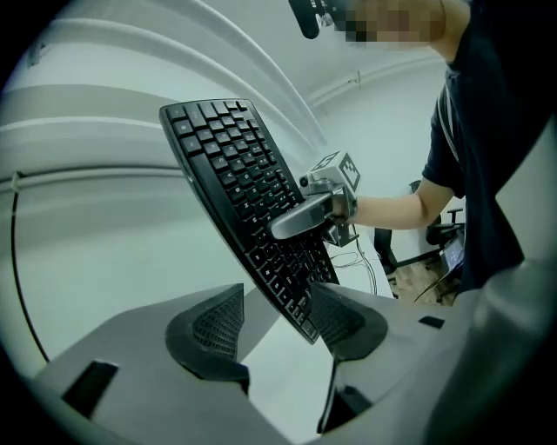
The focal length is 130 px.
Where along the depth axis is the spot at (348, 196), counting from the camera in cm? Just the number.
18.0
How far away from the viewer does the spot at (227, 107) sit in cm? Just the number.
13.1
Camera-to-spot at (164, 221) range in cm? Just the number.
58.1
what is distance of the spot at (164, 275) to the camera
(in cm) Just the number.
49.6
Depth estimate for the spot at (264, 322), please. (in cm) Just the number.
59.6
The spot at (190, 250) — depth in cm? Just the number.
64.4
